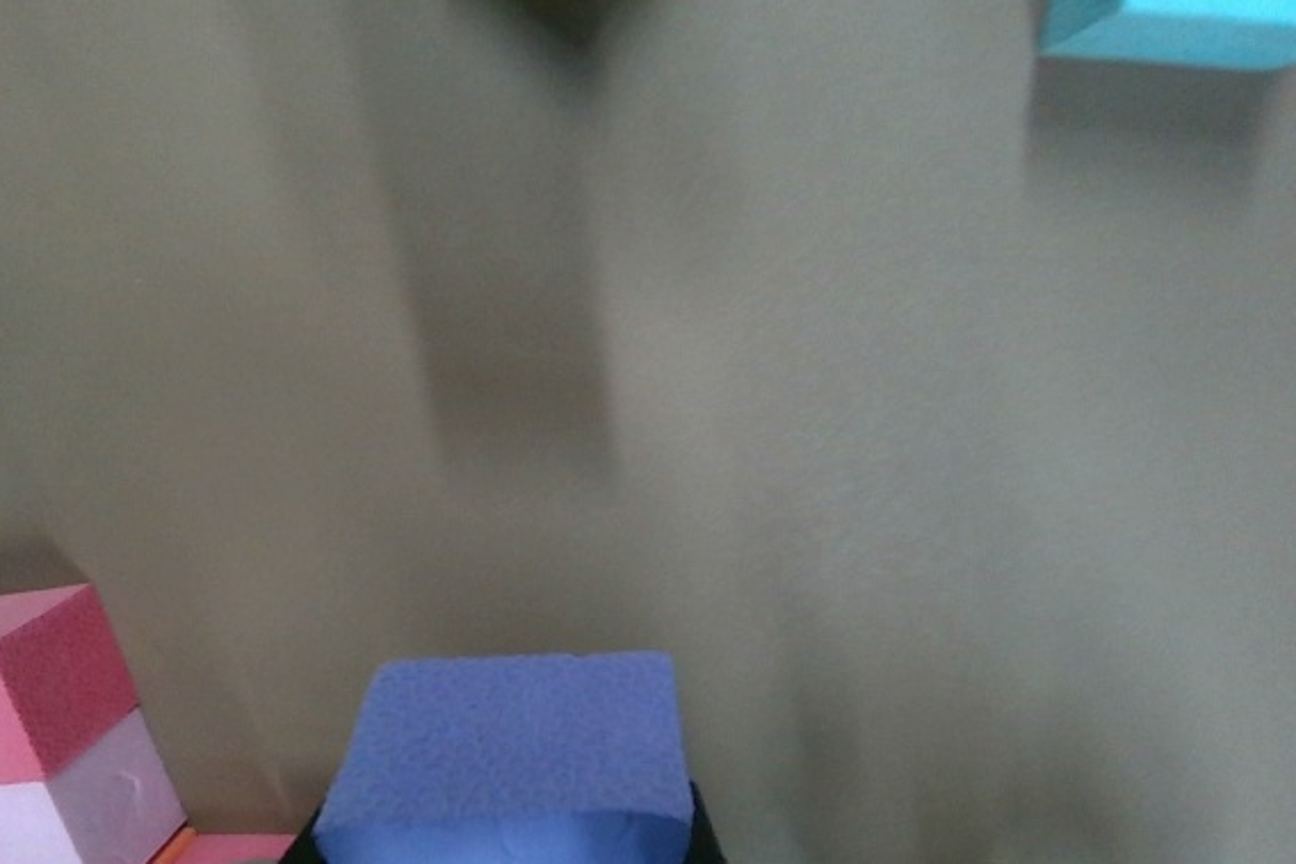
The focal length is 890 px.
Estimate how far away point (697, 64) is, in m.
0.271
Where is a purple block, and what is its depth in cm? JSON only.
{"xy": [507, 817], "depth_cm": 12.4}
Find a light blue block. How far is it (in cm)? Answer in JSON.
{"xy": [1155, 12], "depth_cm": 19.8}
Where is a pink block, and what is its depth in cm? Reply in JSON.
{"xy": [5, 689], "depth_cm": 32.8}
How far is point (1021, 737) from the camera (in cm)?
32.4
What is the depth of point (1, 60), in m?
0.309
